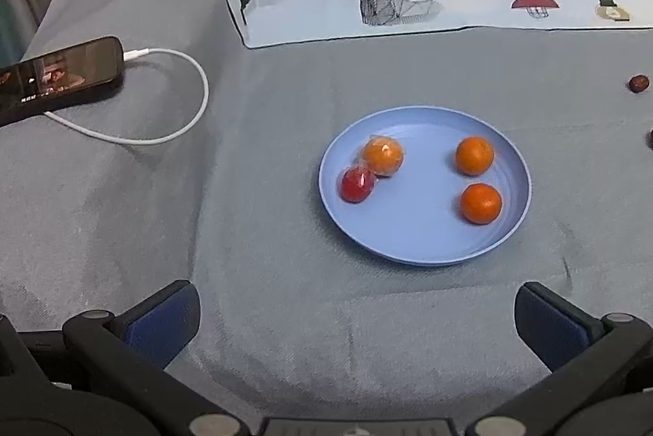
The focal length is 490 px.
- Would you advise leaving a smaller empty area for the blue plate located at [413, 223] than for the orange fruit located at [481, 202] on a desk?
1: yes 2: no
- 2
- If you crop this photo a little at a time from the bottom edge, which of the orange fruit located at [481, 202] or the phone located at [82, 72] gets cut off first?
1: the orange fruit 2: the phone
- 1
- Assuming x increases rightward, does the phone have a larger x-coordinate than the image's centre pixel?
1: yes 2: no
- 2
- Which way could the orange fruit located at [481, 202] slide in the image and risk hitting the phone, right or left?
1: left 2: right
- 1
